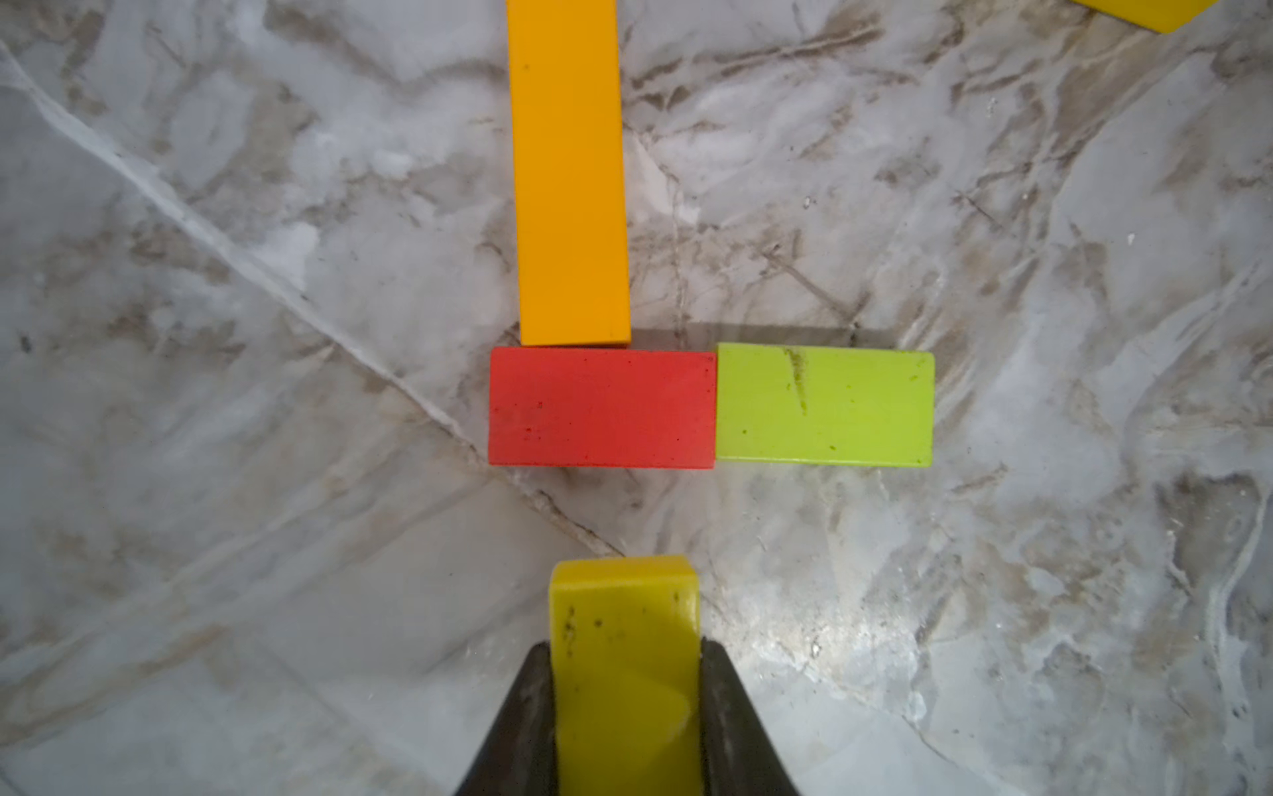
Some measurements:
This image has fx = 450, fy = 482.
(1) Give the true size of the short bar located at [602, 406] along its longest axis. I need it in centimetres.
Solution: 6.1 centimeters
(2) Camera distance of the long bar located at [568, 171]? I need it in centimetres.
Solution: 12.1 centimeters
